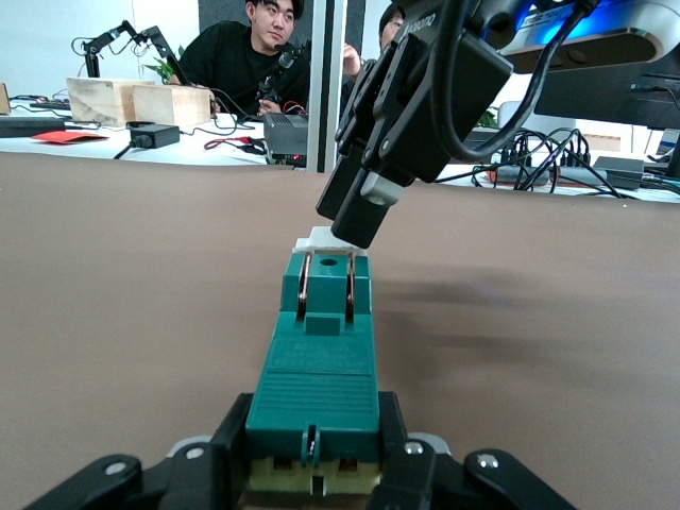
**Work out how far pixel (636, 163) is from the camera's viewpoint.**
around 78.7cm

**Would you say pixel (544, 339) lies more than 30cm from where the camera is? (Y/N)**
N

**does pixel (409, 167) sit further than 11cm away from the lens
(Y/N)**
Y

**What is the true 3D distance from pixel (401, 129) to pixel (306, 414)?**
around 11.4cm

**Estimate depth: pixel (401, 129).**
around 16.7cm

**Which of pixel (293, 275) and pixel (306, 414) is at the greater distance from the camera?**
pixel (293, 275)

**Say the depth of pixel (156, 317).**
around 22.6cm

